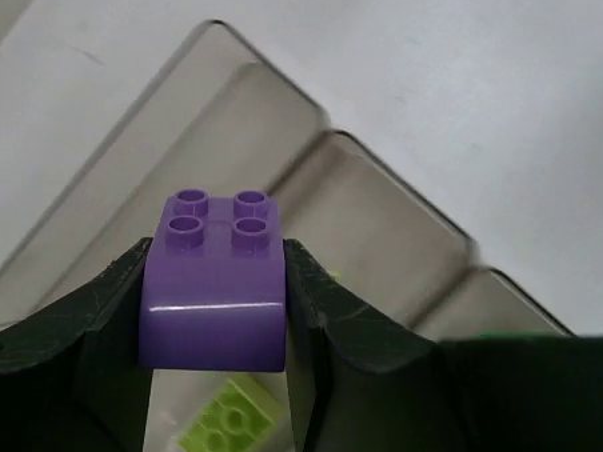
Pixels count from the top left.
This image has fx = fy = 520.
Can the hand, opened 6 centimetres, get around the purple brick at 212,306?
yes

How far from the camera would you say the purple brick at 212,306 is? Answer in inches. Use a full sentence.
The depth of the purple brick at 212,306 is 4.1 inches.

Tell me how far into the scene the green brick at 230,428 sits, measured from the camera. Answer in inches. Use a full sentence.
From the lens, the green brick at 230,428 is about 10.1 inches away.

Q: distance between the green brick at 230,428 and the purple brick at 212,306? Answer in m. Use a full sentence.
Measured point to point, the green brick at 230,428 and the purple brick at 212,306 are 0.180 metres apart.

